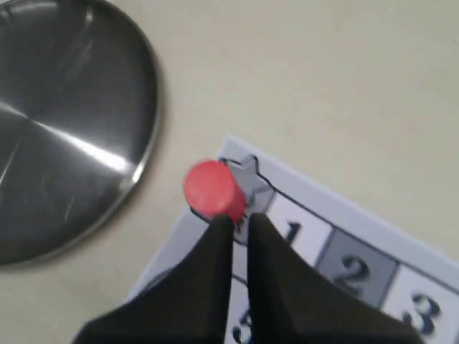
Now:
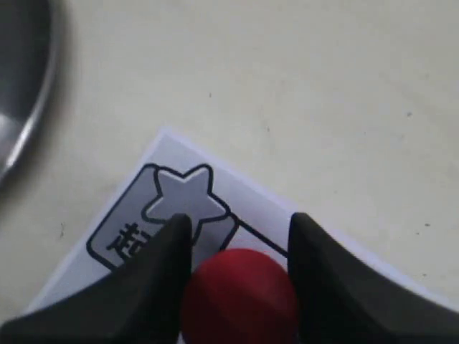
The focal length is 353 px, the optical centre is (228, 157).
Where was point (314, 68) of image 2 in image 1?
[321, 92]
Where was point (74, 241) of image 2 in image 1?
[179, 205]
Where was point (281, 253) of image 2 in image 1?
[304, 207]
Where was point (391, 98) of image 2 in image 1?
[373, 107]
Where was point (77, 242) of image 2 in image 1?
[181, 205]
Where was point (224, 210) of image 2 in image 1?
[267, 183]
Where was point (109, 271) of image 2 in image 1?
[200, 220]
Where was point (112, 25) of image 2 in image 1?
[191, 76]
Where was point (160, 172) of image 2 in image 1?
[227, 162]
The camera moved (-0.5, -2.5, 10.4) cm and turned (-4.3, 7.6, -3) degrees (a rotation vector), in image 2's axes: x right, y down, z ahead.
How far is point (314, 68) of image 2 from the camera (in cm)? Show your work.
Same point in image 1: (321, 92)
Lens distortion: small
With the camera's turn undone = (321, 92) rotated by (4.3, -7.6, 3) degrees = (277, 70)
Shift in x = 277 − 314 = -37 px
Pixels from centre = 277 − 228 = 49 px
Depth = (focal length × move right − pixels from centre × move ahead) / shift = (353 × (-0.5) − 49 × 10.4) / (-37) = (-176.5 − 509.6) / (-37) = -686.1 / (-37) = 18.5 cm
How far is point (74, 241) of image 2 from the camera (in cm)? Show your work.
Same point in image 1: (179, 205)
Lens distortion: small
With the camera's turn undone = (179, 205) rotated by (4.3, -7.6, 3) degrees = (129, 175)
Shift in y = 175 − 241 = -66 px
Pixels from centre = 175 − 157 = 18 px
Depth = (focal length × move down − pixels from centre × move ahead) / shift = (353 × (-2.5) − 18 × 10.4) / (-66) = (-882.5 − 187.2) / (-66) = -1069.7 / (-66) = 16.2 cm
